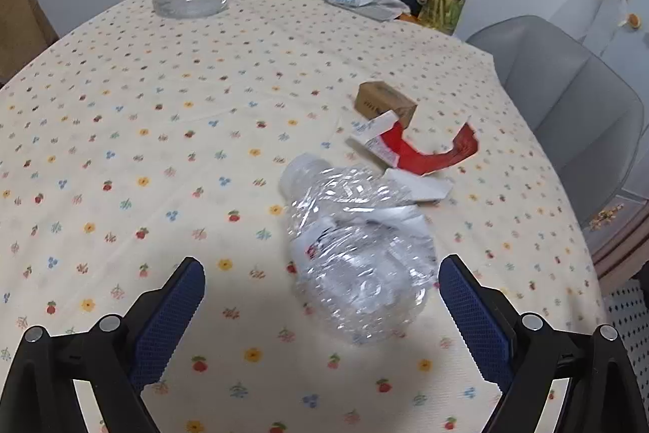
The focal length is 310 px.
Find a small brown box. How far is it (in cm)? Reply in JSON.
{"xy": [385, 103], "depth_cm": 25.0}
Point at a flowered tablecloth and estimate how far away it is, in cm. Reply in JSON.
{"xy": [119, 165], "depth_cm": 17.9}
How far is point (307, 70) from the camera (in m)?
0.32
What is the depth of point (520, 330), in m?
0.06
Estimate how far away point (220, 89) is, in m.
0.26
